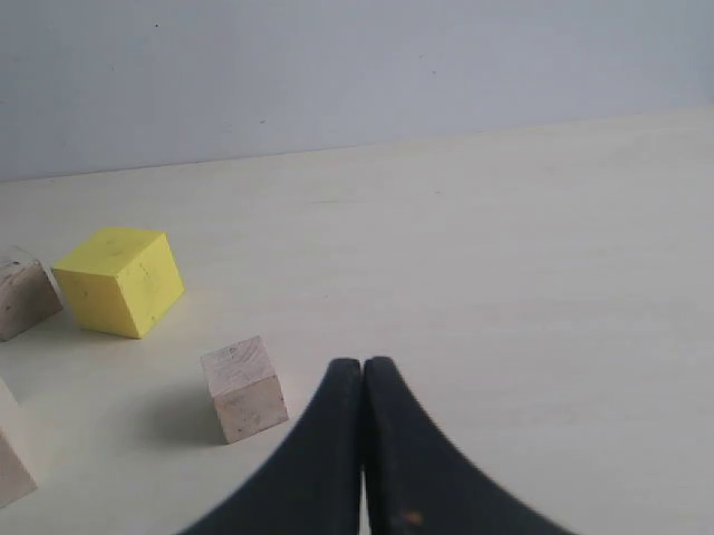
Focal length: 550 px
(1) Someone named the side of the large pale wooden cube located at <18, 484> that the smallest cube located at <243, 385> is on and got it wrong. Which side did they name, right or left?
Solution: left
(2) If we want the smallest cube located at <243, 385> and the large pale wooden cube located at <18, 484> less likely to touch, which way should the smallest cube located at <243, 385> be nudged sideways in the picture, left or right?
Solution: right
